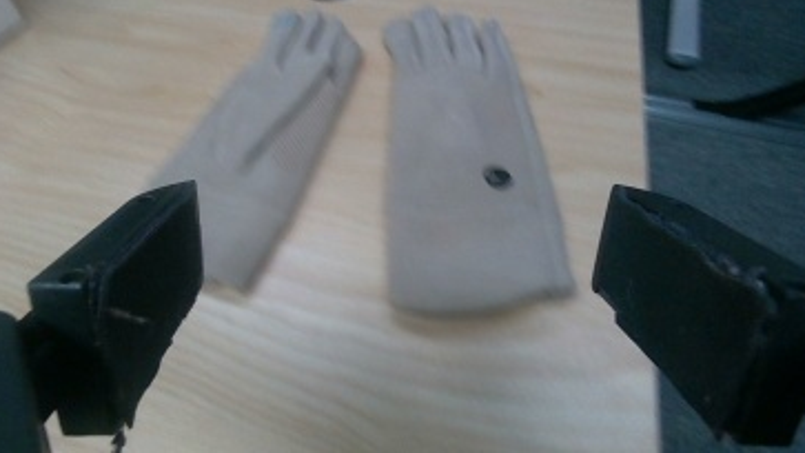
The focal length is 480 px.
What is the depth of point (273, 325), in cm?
22.4
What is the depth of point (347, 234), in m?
0.254
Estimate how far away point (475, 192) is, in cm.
25.1
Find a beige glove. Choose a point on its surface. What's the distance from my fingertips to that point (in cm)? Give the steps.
Where the fingertips would meet: at (387, 214), depth ≈ 11.2 cm
Beige glove: at (473, 214), depth ≈ 24.2 cm
Forward = object depth - fingertip depth = 24.2 - 11.2 = 13.0 cm
Right of the fingertips ≈ 5.3 cm
Down from the fingertips ≈ 0.8 cm
Straight-line distance = sqrt(forward^2 + right^2 + down^2) = sqrt(13.0^2 + 5.3^2 + 0.8^2) = 14.1 cm
